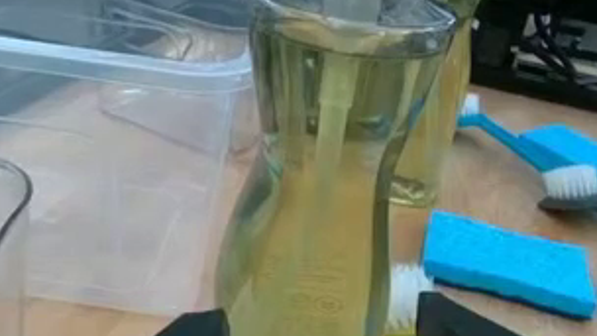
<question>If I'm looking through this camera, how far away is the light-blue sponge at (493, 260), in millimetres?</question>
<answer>That's 397 millimetres.</answer>
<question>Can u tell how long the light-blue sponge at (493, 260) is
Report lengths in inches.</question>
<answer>Estimated 4.0 inches.</answer>
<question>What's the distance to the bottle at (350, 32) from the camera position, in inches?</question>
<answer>Close to 6.7 inches.</answer>
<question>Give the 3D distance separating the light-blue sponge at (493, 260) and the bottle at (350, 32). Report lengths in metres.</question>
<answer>I'd say 0.269 metres.</answer>
